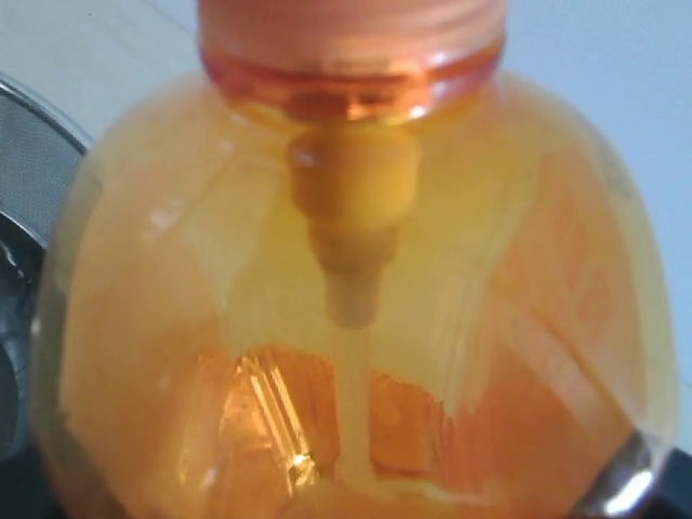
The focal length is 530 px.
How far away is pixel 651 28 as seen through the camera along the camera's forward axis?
0.929ft

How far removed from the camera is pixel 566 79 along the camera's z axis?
31.6 centimetres

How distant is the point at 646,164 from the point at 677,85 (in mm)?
50

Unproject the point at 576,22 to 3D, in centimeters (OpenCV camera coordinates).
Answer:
(12.7, -11.8, 29.6)

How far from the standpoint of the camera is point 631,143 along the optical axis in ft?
1.054

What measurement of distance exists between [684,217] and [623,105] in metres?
0.083

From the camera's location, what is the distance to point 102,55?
0.307m

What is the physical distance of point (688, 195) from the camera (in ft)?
1.061

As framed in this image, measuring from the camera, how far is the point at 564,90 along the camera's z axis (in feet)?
1.050

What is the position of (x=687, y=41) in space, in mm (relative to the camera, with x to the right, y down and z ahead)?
(179, -102, 280)

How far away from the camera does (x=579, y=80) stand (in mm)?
313

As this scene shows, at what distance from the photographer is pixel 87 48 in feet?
0.995

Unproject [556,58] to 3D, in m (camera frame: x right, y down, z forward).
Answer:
(0.123, -0.103, 0.312)

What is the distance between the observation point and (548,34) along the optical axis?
0.306 m
